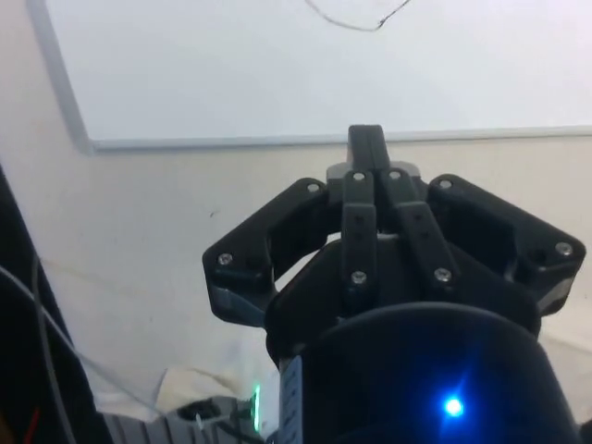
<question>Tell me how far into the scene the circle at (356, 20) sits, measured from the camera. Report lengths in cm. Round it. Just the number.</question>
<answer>50</answer>
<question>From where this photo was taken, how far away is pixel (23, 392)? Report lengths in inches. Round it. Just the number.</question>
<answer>41</answer>
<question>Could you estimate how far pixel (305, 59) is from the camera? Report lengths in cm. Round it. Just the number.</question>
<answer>53</answer>
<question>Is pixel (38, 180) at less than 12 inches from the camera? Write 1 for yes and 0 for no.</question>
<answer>0</answer>
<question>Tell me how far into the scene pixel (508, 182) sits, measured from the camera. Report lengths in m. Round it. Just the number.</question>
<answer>0.62</answer>
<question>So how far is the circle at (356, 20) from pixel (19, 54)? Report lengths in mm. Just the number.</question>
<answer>315</answer>
